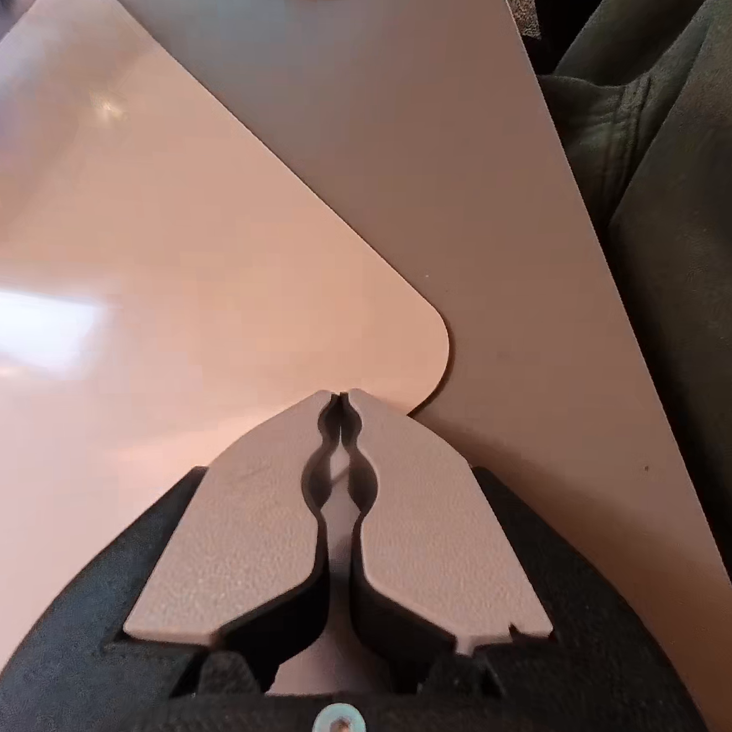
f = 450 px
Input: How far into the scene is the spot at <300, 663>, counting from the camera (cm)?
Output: 12.6 centimeters
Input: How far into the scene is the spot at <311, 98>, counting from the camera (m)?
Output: 0.196 meters
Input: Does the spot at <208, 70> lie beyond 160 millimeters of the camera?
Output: Yep
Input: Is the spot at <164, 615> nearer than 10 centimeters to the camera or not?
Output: Yep
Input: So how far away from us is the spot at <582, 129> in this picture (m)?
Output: 0.177 meters
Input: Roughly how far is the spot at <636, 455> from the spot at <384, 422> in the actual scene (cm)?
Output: 7.1 centimeters
